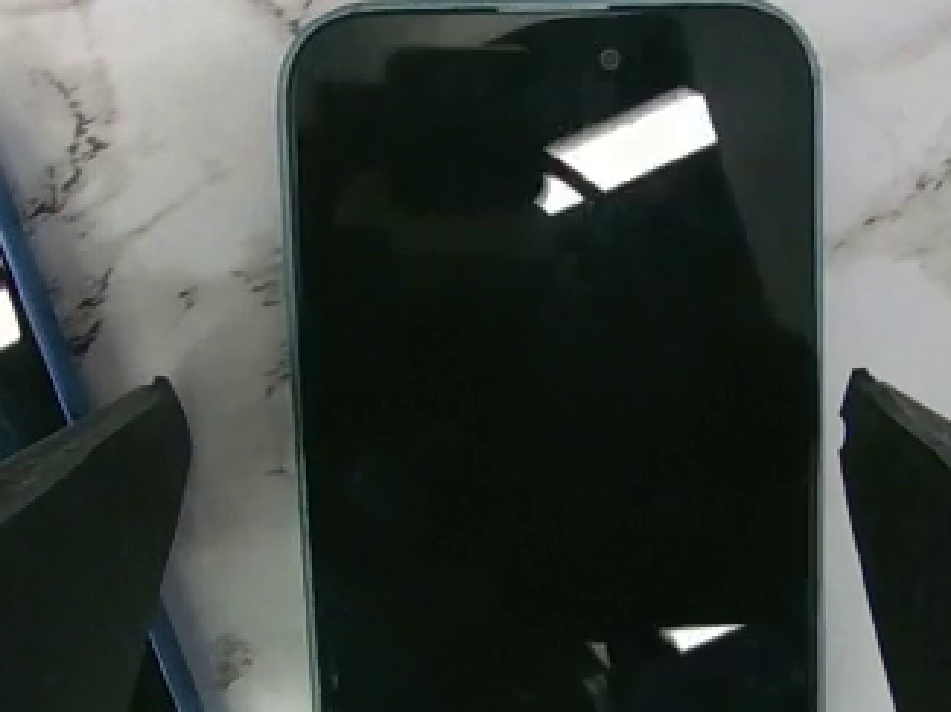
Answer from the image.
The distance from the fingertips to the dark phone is 0.010 m.
